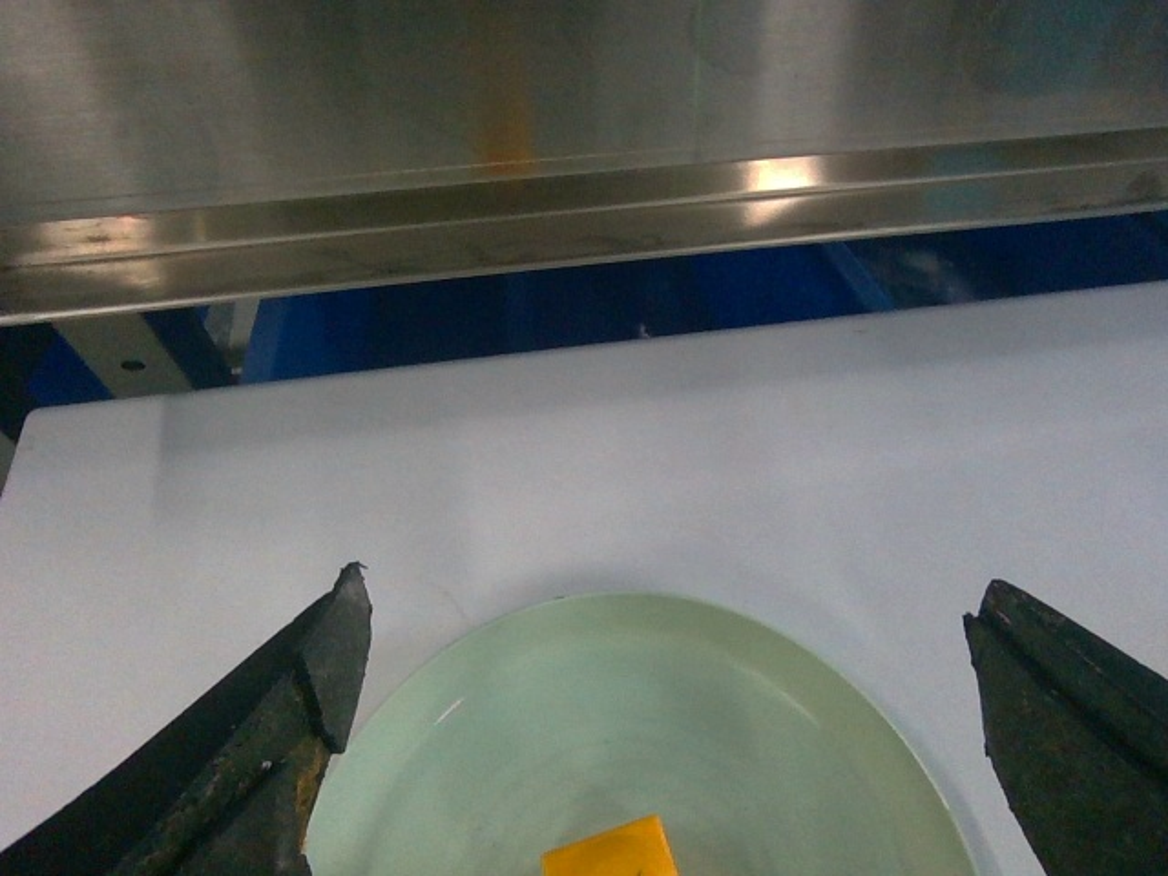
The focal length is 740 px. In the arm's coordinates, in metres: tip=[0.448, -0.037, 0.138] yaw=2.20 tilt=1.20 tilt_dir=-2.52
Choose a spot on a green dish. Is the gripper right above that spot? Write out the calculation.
Green dish: pixel (767, 730)
Going straight down, the gripper lands at: (632, 832)
Error right in the picture ≈ 0.042 m
Error up in the picture ≈ 0.027 m
Picture right, in the arm's axes = (cos(yaw), sin(yaw)) = (cos(2.20), sin(2.20)) = (-0.589, 0.808)
Picture up, in the arm's axes = (-sin(yaw), cos(yaw)) = (-0.808, -0.589)
Move = error right × picture right + error up × picture up = 0.042 × (-0.589, 0.808) + 0.027 × (-0.808, -0.589) = (-0.047, 0.018) m
Goal = tip + move = (0.448, -0.037) + (-0.047, 0.018) = (0.401, -0.019) m
Length of the move = √((-0.047)² + 0.018²) = 0.050 m
Lined up (within 0.02 m)? 0.050 ≥ 0.02, so no
